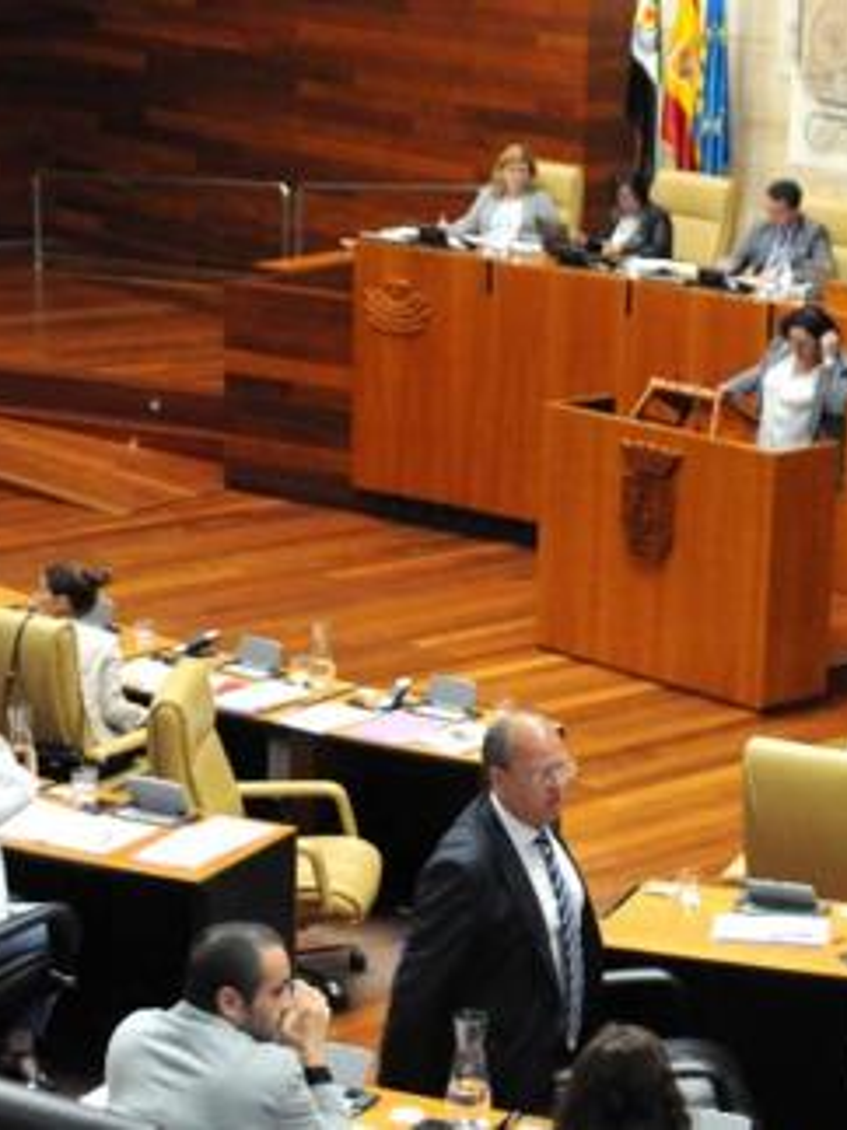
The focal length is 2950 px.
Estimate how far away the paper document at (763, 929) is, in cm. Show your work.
Opposite edges: (711, 926), (832, 931)
Real span ≈ 27.5 cm
Span in the image = √((832 - 711)² + (931 - 926)²) = 121 px
Distance = focal length × real span / span in the image = 2950 × 27.5 / 121 = 670.5 cm
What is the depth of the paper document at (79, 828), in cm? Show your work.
Opposite edges: (8, 821), (151, 836)
Real span ≈ 35.1 cm
Span in the image = √((151 - 8)² + (836 - 821)²) = 144 px
Distance = focal length × real span / span in the image = 2950 × 35.1 / 144 = 719.1 cm
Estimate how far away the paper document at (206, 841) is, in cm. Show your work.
Opposite edges: (142, 865), (263, 822)
Real span ≈ 31.1 cm
Span in the image = √((263 - 142)² + (865 - 822)²) = 128 px
Distance = focal length × real span / span in the image = 2950 × 31.1 / 128 = 716.8 cm
